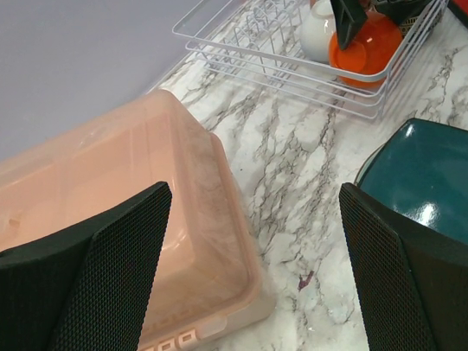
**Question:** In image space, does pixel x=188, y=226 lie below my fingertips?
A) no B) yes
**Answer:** B) yes

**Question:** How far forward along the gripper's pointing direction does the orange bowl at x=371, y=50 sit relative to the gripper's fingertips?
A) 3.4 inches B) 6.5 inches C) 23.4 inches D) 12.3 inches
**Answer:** D) 12.3 inches

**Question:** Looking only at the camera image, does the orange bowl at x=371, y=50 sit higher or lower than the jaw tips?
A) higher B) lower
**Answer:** A) higher

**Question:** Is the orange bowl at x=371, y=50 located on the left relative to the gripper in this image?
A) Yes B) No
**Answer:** B) No

